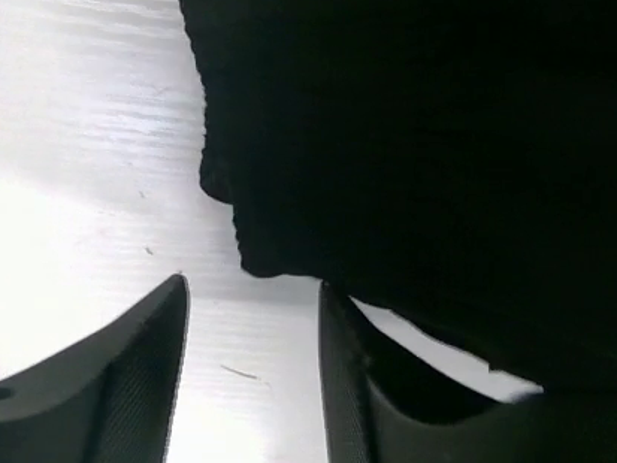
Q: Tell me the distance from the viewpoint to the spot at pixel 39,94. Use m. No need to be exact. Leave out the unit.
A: 0.14
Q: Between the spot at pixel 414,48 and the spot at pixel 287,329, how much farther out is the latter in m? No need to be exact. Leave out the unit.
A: 0.06
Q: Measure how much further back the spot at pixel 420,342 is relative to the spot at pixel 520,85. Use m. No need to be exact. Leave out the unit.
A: 0.06
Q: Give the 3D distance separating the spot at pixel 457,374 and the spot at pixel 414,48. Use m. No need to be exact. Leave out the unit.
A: 0.11
